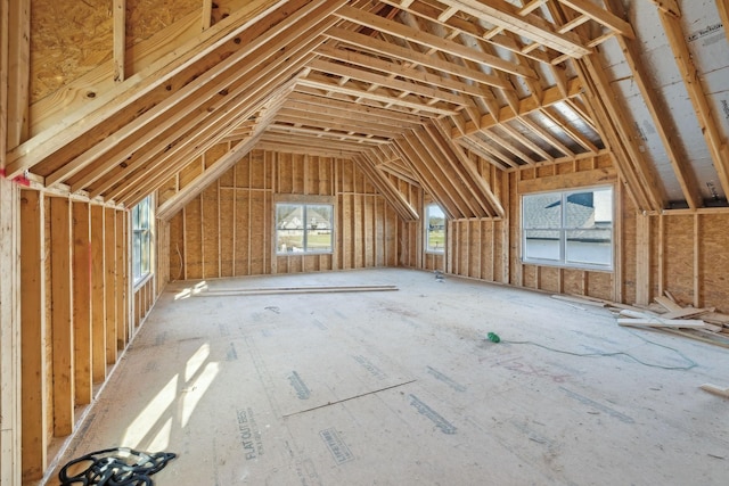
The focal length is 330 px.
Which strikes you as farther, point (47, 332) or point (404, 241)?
point (404, 241)

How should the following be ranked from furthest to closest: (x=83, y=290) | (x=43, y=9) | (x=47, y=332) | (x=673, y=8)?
(x=673, y=8) > (x=83, y=290) > (x=47, y=332) > (x=43, y=9)

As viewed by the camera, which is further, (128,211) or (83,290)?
(128,211)

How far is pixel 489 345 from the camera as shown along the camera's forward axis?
13.1ft

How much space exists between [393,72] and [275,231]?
6.47 meters

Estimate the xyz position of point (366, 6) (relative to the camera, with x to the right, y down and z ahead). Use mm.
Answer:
(24, -3267, 4555)

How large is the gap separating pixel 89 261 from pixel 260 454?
2.17m

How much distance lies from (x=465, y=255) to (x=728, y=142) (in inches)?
231

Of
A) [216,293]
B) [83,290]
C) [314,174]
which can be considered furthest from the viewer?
[314,174]

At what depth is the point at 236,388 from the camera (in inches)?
116

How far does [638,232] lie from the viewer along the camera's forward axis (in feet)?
19.1

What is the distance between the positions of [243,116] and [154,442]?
3.93 metres

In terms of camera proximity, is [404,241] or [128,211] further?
[404,241]

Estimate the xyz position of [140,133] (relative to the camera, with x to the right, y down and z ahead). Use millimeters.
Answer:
(-1677, -819, 2475)

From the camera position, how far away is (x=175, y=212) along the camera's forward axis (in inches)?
325

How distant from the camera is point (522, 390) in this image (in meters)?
2.89

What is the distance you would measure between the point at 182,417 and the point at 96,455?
20.8 inches

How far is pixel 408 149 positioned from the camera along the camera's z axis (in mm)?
8547

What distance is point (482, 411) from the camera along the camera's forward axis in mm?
2561

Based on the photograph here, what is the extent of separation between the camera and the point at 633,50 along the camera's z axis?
13.0 feet

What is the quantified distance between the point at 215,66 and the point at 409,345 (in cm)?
341

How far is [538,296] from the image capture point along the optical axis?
22.8ft

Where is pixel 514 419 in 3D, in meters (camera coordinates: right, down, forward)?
(1.11, 1.31, 2.46)
